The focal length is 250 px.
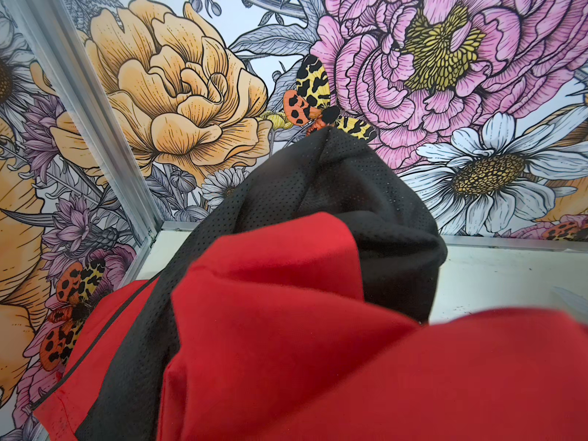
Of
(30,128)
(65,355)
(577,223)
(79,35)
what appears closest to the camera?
(30,128)

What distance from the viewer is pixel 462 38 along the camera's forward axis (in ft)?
1.031

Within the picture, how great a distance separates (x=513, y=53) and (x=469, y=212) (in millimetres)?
263

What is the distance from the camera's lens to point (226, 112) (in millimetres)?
387

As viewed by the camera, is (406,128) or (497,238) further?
(497,238)

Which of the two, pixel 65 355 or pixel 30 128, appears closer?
pixel 30 128

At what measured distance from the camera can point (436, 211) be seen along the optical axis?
50.3 centimetres

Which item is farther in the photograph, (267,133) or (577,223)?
(577,223)

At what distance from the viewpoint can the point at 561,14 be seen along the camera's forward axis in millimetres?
296

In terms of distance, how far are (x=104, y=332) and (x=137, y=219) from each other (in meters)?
0.243

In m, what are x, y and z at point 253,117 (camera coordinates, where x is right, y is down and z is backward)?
(-0.067, -0.156, -0.391)

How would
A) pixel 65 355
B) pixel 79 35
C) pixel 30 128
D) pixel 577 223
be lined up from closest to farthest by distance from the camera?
pixel 30 128 < pixel 79 35 < pixel 65 355 < pixel 577 223

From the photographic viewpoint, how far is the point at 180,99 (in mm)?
373

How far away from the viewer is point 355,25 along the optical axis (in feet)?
1.013

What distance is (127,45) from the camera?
0.322 meters

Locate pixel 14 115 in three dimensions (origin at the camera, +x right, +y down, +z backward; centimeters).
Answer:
(-32.6, -11.5, -27.2)

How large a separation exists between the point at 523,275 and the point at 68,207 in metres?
0.755

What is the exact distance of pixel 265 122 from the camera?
39.7cm

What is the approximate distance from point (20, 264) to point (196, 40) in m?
0.345

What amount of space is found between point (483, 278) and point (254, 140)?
46.0 centimetres

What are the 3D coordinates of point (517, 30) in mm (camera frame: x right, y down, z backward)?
(272, -217, -307)

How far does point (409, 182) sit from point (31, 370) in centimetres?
62.2

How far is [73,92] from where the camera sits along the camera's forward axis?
0.331 meters
